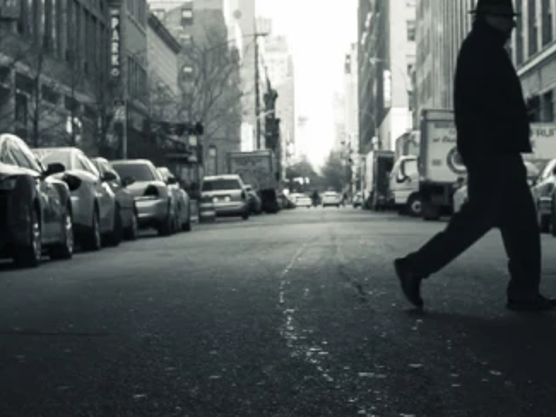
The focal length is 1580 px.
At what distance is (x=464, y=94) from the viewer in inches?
391

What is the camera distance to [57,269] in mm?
17229

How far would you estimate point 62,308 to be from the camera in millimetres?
10977

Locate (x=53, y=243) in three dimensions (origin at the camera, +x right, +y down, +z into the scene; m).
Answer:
(-2.79, 0.44, 19.67)

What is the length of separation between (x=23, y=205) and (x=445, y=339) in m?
9.98

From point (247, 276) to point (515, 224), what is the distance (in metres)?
4.84

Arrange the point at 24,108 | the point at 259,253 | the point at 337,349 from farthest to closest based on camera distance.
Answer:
the point at 24,108, the point at 259,253, the point at 337,349

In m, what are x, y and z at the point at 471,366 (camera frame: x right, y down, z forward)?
(0.89, 0.73, 7.31)

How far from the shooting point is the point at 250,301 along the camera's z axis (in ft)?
36.6

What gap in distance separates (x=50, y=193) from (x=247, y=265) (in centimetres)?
408

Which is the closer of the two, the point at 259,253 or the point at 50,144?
the point at 259,253

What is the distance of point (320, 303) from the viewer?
35.7ft

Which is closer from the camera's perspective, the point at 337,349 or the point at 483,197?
the point at 337,349

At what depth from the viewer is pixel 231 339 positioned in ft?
28.4

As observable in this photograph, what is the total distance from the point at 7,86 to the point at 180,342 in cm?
3483

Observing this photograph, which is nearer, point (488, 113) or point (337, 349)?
point (337, 349)

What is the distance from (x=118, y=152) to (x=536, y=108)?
17600 mm

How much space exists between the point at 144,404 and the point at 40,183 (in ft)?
41.0

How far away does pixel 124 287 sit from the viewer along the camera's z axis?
12986 millimetres

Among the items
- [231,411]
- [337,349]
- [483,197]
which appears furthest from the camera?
[483,197]

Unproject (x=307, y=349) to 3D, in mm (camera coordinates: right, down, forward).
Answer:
(149, 723, 8123)

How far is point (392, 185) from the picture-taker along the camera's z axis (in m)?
61.7

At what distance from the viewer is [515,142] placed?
32.3 feet
